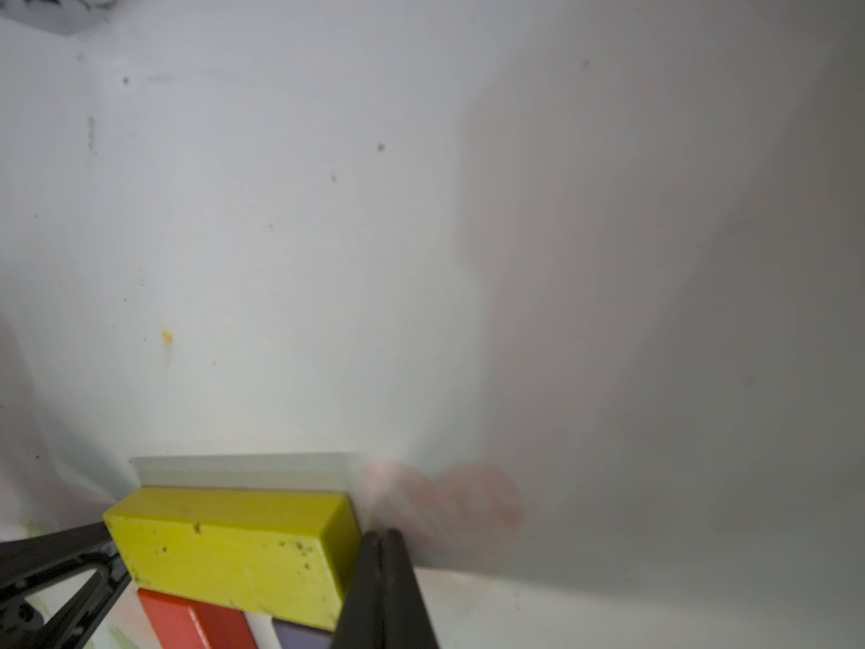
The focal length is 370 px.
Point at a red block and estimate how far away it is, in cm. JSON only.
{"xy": [193, 624], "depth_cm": 12.5}
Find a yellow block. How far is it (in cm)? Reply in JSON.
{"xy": [255, 550], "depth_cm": 9.7}
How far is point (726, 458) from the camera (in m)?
0.062
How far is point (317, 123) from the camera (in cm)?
6.9
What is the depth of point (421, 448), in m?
0.086
